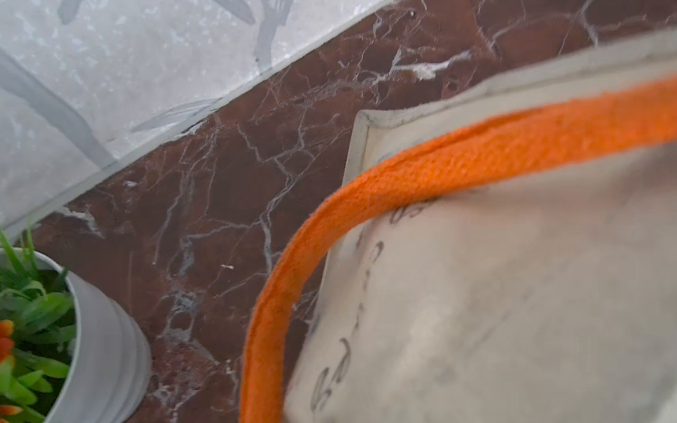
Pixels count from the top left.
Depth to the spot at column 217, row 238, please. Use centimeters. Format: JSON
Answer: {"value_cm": 36.9}
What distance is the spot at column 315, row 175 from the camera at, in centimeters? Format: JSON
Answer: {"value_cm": 38.7}
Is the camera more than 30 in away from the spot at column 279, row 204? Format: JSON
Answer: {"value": false}
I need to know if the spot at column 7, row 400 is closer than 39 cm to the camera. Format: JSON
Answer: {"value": true}
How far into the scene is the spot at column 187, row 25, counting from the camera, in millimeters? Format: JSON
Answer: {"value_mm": 385}
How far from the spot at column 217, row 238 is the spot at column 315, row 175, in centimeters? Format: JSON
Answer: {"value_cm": 11.0}
